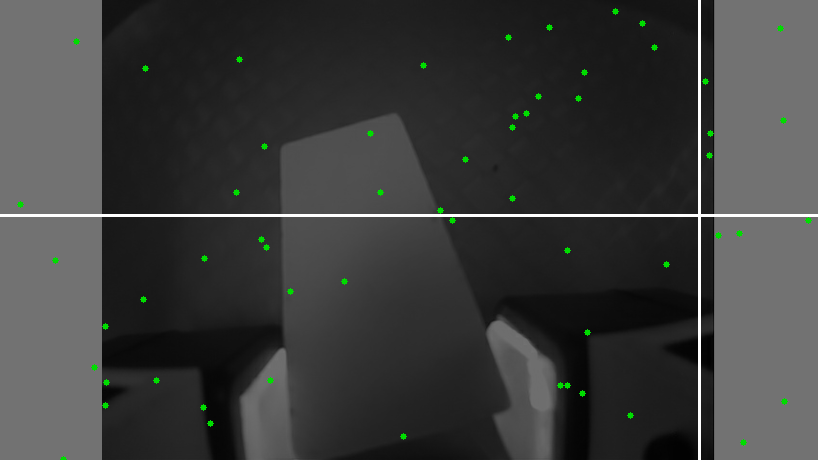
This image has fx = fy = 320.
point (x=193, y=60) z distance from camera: 0.083 m
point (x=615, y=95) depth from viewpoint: 0.085 m
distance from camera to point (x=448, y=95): 0.083 m
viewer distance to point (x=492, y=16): 0.088 m
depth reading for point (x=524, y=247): 0.076 m
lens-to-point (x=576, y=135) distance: 0.082 m
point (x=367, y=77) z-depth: 0.083 m
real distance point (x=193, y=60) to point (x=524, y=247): 0.102 m
